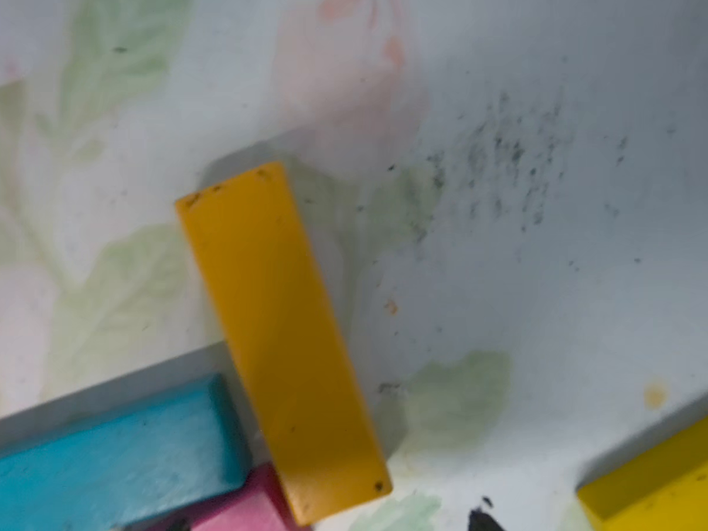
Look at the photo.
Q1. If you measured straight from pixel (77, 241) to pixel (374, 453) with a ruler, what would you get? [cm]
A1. 10.3 cm

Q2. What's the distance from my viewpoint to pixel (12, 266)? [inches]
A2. 4.3 in

